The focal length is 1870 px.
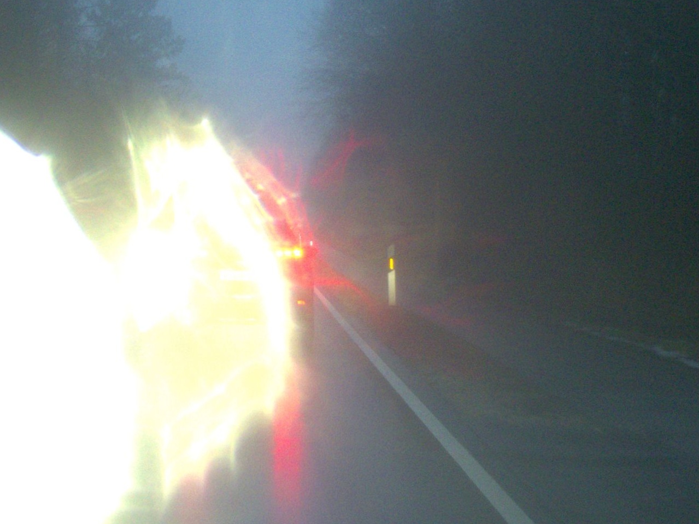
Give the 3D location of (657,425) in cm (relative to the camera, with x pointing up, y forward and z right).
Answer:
(-121, 1399, 228)

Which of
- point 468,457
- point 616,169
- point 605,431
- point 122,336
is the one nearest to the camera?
point 468,457

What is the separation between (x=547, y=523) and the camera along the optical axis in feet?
30.5

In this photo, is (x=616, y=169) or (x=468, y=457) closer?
(x=468, y=457)

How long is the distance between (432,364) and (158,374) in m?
3.58

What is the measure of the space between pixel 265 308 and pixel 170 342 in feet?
3.81

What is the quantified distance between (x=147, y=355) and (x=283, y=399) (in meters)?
1.66

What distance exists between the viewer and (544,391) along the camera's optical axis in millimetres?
17051

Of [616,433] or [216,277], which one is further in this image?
[216,277]

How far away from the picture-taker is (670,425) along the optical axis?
46.4 feet

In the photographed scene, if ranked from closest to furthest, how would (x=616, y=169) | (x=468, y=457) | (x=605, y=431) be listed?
1. (x=468, y=457)
2. (x=605, y=431)
3. (x=616, y=169)

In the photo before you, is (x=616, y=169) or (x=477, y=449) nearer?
(x=477, y=449)

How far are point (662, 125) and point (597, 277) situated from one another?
5.81m

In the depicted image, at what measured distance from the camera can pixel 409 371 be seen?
1847 centimetres

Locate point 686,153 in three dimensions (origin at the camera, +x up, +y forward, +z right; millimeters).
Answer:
(2077, 36352, 6496)

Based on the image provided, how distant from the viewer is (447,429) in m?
13.8

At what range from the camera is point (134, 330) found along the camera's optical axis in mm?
21365

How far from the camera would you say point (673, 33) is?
4343 cm

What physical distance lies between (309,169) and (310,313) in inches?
64.7

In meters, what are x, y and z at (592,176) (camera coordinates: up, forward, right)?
(2.22, 48.96, 6.30)

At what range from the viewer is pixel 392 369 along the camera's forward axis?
63.8 ft

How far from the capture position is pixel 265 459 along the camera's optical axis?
21.4m

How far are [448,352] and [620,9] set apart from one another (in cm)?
2187
